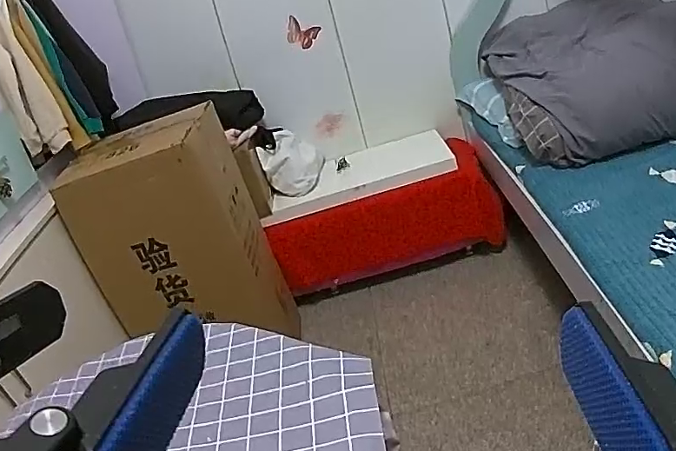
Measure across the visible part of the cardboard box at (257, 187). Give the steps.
True size ≈ 23.6 cm
Edges: (242, 147), (268, 214)
Apparent size = √((268 − 242)² + (214 − 147)²) = 72 px
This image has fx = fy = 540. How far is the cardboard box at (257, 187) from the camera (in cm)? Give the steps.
Depth = focal length × true size / apparent size = 540 × 23.6 / 72 = 177.0 cm
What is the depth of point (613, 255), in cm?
104.2
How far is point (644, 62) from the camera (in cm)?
133.6
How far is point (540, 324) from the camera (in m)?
1.487
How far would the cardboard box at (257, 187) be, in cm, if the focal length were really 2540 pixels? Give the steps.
Depth = focal length × true size / apparent size = 2540 × 23.6 / 72 = 832.6 cm
